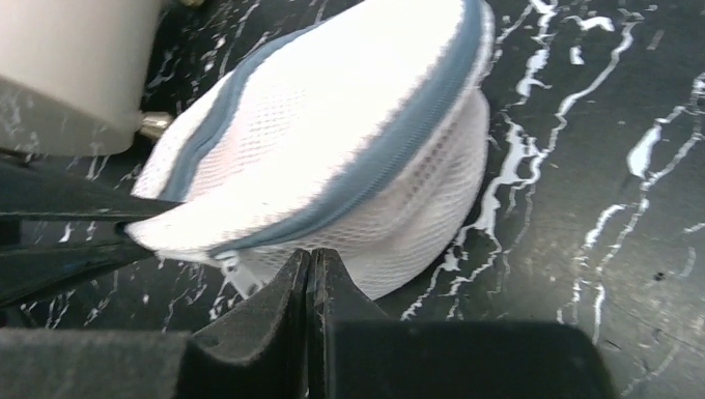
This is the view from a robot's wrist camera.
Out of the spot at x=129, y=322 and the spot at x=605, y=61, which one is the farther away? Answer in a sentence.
Of the two, the spot at x=129, y=322 and the spot at x=605, y=61, the farther is the spot at x=129, y=322.
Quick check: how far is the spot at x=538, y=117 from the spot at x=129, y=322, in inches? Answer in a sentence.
The direct distance between the spot at x=538, y=117 and the spot at x=129, y=322 works out to 12.8 inches.
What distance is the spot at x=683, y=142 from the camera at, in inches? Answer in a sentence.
From the viewpoint of this photo, the spot at x=683, y=142 is 8.6 inches away.
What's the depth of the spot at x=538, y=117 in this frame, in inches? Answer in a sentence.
The z-distance from the camera to the spot at x=538, y=117 is 9.8 inches.
